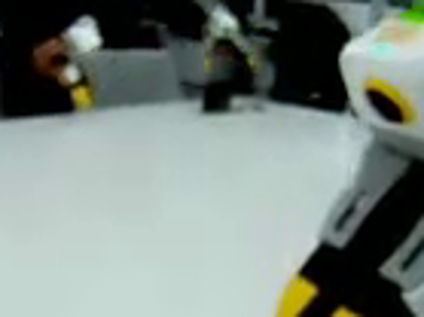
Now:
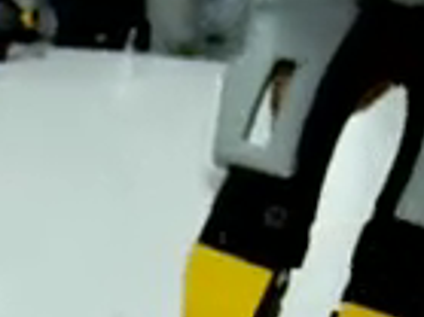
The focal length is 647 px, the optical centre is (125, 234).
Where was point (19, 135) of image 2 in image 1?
[249, 184]
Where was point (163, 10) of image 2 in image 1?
hidden
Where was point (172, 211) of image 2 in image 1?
hidden
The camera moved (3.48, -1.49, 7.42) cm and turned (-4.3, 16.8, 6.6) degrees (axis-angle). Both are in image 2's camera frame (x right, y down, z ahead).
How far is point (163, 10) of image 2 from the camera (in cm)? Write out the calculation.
Same point in image 1: hidden, so can't triangulate
Depth by eye ≈ 222.9 cm
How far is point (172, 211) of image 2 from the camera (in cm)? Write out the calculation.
Same point in image 1: hidden, so can't triangulate
Depth by eye ≈ 62.7 cm
